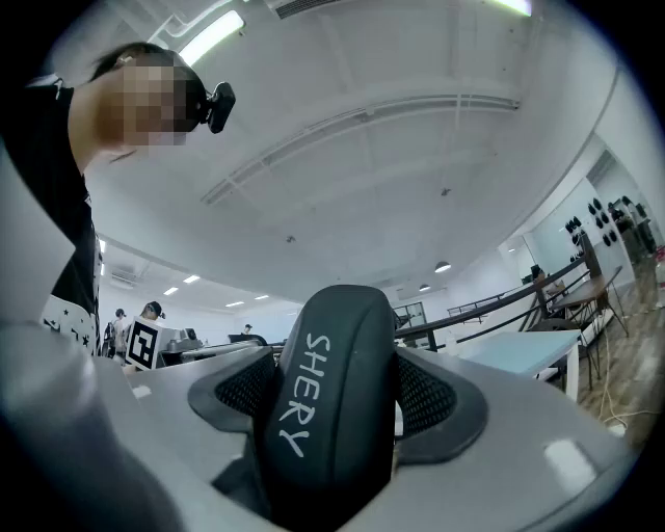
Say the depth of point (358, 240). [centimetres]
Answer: Somewhere near 469.1 centimetres.
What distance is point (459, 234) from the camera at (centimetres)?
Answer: 446.2 centimetres, roughly.
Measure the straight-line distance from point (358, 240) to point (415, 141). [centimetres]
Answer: About 297.9 centimetres.
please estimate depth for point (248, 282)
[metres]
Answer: Approximately 3.441 metres.
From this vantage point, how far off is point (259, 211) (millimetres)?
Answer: I'd estimate 3001 millimetres.
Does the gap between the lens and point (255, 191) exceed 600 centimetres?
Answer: no
